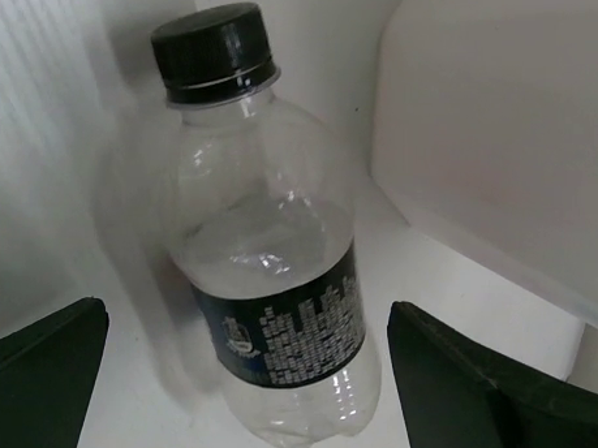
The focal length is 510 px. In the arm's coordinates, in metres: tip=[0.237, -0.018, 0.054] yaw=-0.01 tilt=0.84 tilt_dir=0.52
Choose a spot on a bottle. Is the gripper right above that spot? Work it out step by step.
Bottle: pixel (256, 215)
Spot straight below the gripper: (240, 308)
Gap right in the picture ≈ 0.007 m
Gap up in the picture ≈ 0.027 m
Picture right, in the arm's axes = (cos(yaw), sin(yaw)) = (cos(-0.01), sin(-0.01)) = (1.000, -0.010)
Picture up, in the arm's axes = (-sin(yaw), cos(yaw)) = (0.010, 1.000)
Move = gap right × picture right + gap up × picture up = 0.007 × (1.000, -0.010) + 0.027 × (0.010, 1.000) = (0.007, 0.027) m
Target = tip + move = (0.237, -0.018) + (0.007, 0.027) = (0.244, 0.009) m
Length of the move = √(0.007² + 0.027²) = 0.028 m
Lined up (within 0.02 m)? 0.028 ≥ 0.02, so no
